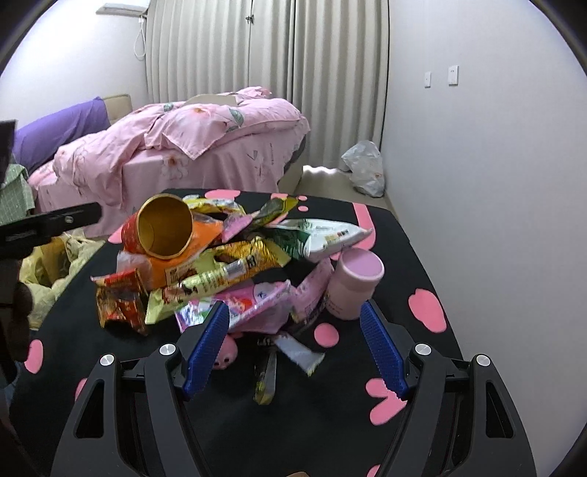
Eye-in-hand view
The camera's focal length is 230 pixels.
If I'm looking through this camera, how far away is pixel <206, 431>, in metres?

About 0.127 m.

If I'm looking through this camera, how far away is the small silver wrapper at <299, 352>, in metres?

About 0.162 m.

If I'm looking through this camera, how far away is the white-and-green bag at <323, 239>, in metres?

About 0.216 m.

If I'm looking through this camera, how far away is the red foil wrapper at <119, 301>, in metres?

About 0.181 m.

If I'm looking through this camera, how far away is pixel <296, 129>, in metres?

About 1.201 m.

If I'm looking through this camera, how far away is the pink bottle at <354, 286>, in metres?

About 0.213 m.

